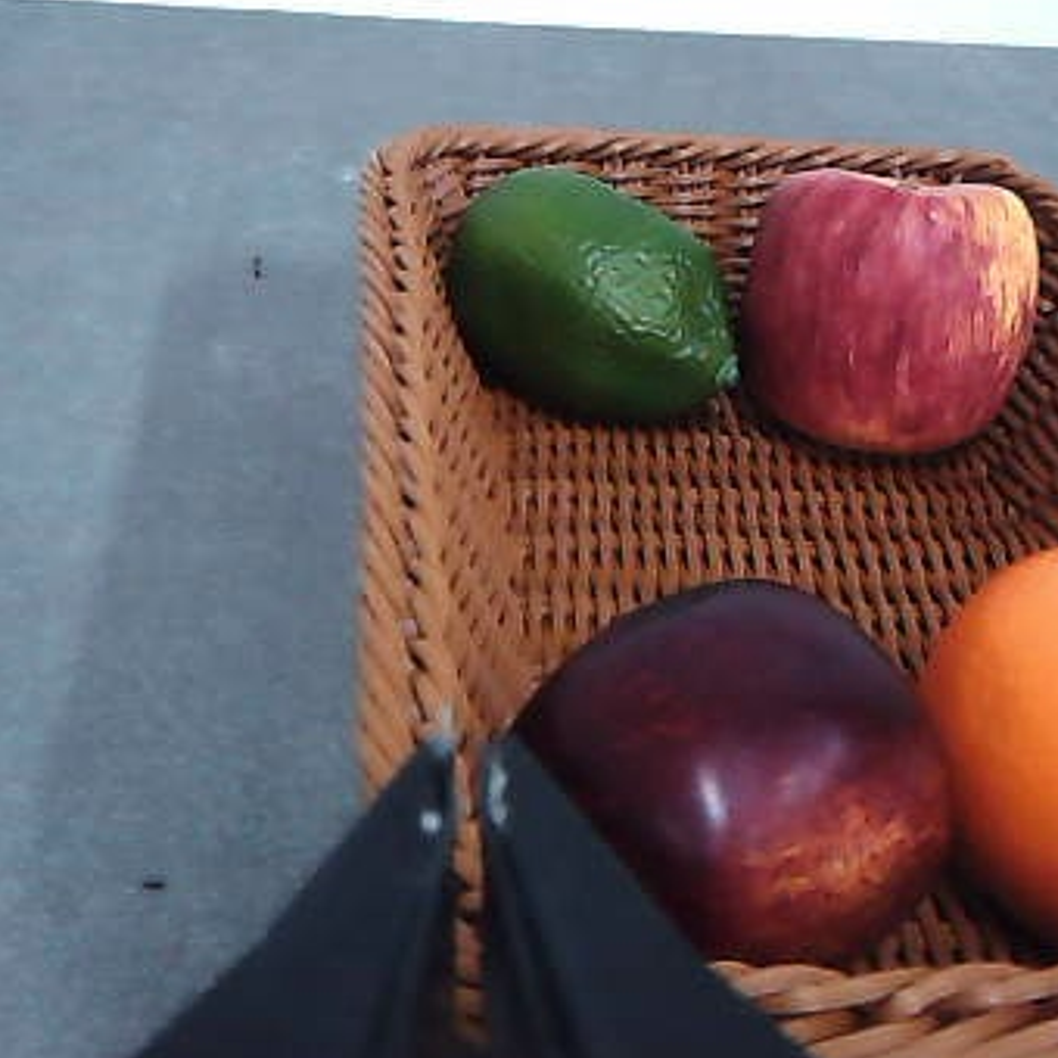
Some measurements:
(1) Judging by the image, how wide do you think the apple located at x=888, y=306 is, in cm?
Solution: 6.8 centimetres
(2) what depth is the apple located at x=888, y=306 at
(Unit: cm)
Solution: Somewhere near 33.3 centimetres.
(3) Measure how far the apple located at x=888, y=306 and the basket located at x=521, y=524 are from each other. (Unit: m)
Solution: Approximately 0.100 metres.
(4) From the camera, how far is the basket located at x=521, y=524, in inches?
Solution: Estimated at 13.2 inches.
